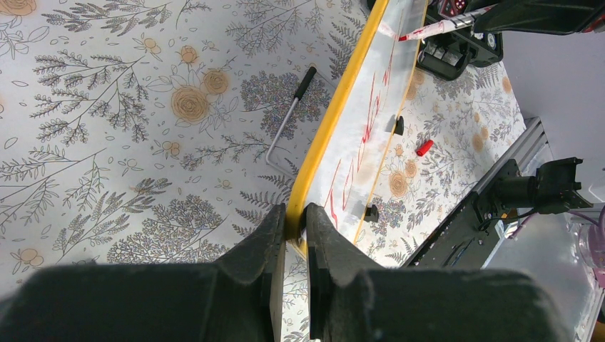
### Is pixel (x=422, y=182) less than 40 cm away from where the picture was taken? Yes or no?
no

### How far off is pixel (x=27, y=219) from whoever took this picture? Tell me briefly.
Close to 25 cm.

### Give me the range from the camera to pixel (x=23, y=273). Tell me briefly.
It's 24 cm away.

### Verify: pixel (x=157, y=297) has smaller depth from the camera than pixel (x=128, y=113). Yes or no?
yes

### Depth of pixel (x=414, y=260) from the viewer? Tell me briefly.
Looks like 49 cm.

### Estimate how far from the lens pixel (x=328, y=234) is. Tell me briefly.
Its depth is about 10 cm.

